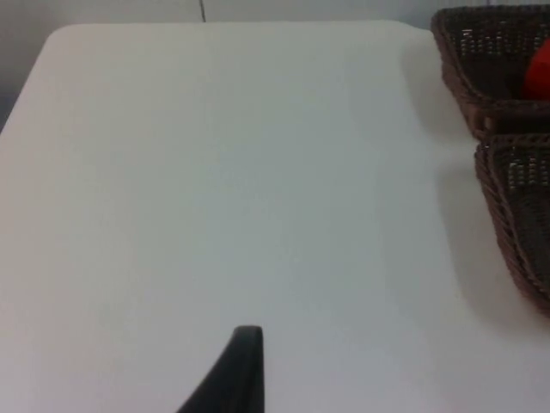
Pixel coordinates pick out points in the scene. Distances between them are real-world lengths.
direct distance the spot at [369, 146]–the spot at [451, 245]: 15.0 cm
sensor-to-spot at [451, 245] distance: 49.1 cm
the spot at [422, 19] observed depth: 74.7 cm
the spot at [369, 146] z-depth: 58.0 cm
